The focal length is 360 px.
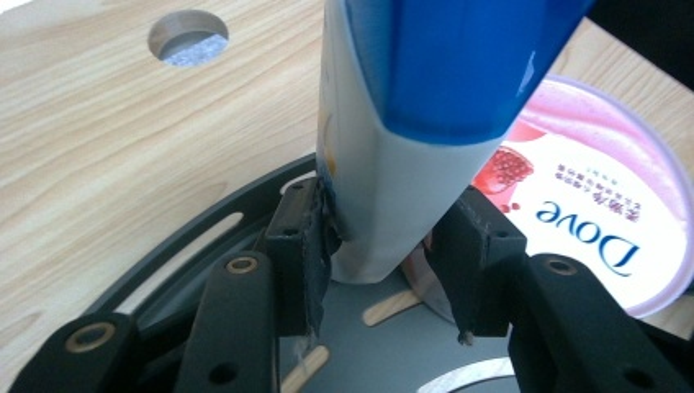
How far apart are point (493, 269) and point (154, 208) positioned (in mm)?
167

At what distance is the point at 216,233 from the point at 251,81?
0.104 m

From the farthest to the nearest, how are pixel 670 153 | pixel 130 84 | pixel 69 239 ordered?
1. pixel 130 84
2. pixel 69 239
3. pixel 670 153

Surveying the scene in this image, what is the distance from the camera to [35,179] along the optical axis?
18.2 cm

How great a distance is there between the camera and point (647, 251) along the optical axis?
11.6 cm

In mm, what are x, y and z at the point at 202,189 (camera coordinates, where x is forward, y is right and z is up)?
(187, -77, 4)

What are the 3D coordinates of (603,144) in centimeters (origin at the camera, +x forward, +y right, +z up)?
(13.1, 9.5, 2.0)

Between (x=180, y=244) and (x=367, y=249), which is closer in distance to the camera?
(x=367, y=249)

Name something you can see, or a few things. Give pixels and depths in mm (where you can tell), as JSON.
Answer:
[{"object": "dark rack", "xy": [197, 238]}, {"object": "Dove tub", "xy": [590, 213], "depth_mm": 119}, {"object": "blue-capped bottle", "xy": [410, 148], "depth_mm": 51}]

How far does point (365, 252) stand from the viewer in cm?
9.4

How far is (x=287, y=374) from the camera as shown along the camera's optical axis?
6.08 inches

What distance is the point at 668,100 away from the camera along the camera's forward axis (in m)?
0.246

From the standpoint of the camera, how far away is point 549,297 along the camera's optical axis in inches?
2.43

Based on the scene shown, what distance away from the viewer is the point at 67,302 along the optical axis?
15.9 cm

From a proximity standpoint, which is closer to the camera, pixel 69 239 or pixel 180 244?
pixel 180 244

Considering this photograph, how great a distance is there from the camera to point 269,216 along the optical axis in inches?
7.03

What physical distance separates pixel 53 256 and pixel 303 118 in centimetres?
14.3

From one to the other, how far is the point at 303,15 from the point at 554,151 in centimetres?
19.3
